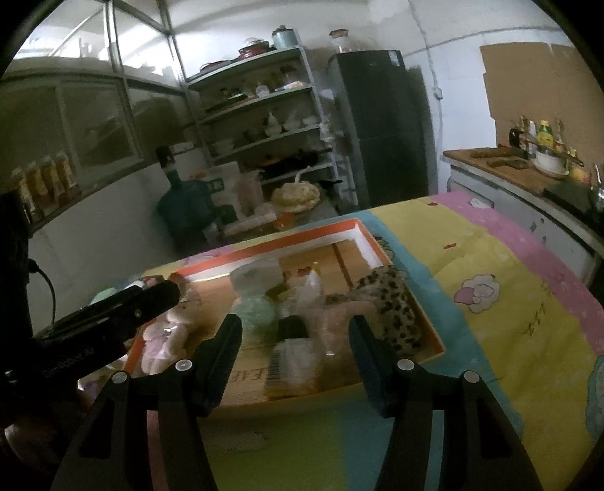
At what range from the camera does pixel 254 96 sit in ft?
5.010

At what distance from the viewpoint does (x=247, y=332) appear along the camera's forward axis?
0.197 m

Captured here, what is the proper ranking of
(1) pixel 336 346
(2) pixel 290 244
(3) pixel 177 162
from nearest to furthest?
(1) pixel 336 346
(2) pixel 290 244
(3) pixel 177 162

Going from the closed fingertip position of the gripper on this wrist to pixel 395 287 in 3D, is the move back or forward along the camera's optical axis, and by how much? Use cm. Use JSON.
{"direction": "forward", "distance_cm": 4.3}

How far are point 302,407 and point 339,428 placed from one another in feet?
0.103

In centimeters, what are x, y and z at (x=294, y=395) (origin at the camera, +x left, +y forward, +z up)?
(0.2, 14.5, -9.7)

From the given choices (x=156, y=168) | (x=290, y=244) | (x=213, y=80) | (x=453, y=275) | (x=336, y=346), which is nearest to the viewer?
(x=336, y=346)

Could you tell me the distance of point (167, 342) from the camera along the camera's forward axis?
204mm

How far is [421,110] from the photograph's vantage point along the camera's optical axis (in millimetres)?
1440

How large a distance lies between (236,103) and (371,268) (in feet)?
6.153

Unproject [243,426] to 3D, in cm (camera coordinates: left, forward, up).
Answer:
(4.2, 14.6, -13.3)

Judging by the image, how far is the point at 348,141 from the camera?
5.897ft

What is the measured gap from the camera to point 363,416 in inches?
5.21

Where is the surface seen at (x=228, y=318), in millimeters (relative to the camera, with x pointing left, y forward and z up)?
(34, 109, -30)

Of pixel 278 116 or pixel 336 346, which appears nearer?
pixel 336 346

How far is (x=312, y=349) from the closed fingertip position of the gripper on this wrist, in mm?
43

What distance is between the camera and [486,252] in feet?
0.714

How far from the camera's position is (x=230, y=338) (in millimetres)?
96

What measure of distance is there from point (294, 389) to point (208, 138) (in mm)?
2072

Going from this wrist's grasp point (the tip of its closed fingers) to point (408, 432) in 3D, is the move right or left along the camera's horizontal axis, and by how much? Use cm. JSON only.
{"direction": "right", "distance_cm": 2.9}

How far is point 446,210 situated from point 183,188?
0.979 m

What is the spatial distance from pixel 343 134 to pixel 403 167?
61.2 cm

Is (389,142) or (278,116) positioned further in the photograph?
(278,116)

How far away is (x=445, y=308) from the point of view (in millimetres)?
184

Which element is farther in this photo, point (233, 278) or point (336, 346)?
point (233, 278)

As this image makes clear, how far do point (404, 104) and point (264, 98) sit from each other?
111.6cm

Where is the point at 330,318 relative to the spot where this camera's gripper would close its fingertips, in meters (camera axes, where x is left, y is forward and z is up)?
(-0.020, 0.017, -0.002)
